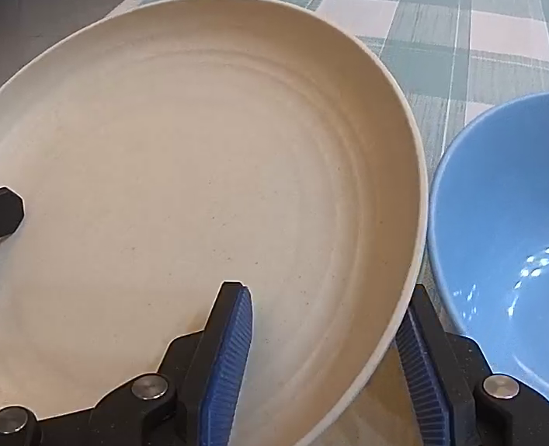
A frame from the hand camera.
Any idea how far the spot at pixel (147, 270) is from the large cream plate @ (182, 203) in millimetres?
Roughly 26 millimeters.
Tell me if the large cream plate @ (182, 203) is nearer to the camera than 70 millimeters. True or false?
False.
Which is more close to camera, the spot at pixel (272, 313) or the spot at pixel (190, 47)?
The spot at pixel (272, 313).
